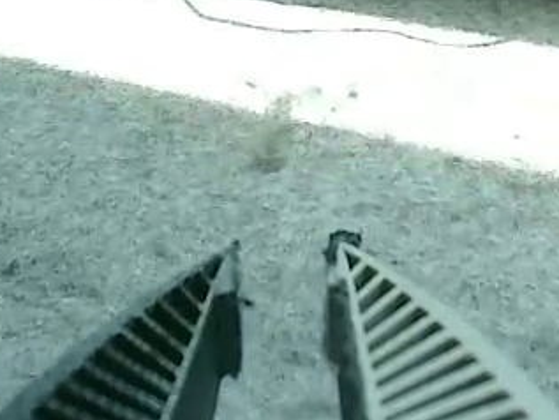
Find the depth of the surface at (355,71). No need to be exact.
33 centimeters

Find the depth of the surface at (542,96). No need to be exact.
32 centimeters

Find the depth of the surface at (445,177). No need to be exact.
29 centimeters

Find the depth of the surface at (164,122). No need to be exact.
30 centimeters

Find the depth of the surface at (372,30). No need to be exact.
34 centimeters

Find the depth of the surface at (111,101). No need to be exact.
31 centimeters

